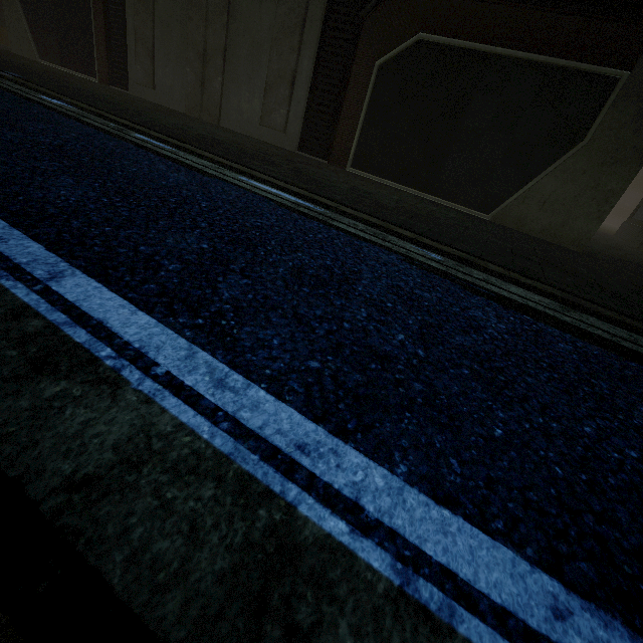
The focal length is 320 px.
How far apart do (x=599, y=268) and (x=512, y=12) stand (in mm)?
5557

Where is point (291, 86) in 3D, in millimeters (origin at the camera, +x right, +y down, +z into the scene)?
(-851, -6733, 9227)

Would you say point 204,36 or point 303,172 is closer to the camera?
point 303,172

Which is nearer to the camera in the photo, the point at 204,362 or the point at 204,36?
the point at 204,362

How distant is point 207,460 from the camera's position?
3.30 feet

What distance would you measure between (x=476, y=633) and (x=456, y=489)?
40cm

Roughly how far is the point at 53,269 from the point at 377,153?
8.92 meters

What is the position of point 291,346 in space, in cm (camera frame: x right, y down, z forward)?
(-15, 12, 162)

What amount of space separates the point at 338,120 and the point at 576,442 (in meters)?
9.74

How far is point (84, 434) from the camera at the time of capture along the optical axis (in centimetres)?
98

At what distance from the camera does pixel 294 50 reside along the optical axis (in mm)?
8852

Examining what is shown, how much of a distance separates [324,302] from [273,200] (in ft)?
8.37

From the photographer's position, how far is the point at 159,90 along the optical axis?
11547 millimetres

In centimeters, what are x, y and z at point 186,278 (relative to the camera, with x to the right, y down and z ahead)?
(-80, -25, 191)

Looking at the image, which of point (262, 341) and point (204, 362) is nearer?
point (204, 362)

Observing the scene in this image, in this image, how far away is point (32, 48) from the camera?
14.0 metres

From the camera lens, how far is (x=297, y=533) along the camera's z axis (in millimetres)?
898

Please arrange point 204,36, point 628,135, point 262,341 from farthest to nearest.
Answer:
1. point 204,36
2. point 628,135
3. point 262,341

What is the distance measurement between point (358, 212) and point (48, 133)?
13.4 feet

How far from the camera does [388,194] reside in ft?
23.7

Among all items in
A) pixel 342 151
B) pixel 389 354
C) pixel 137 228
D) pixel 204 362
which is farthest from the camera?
pixel 342 151

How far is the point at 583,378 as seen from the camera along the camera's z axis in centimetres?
217

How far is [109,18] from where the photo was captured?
1155 centimetres
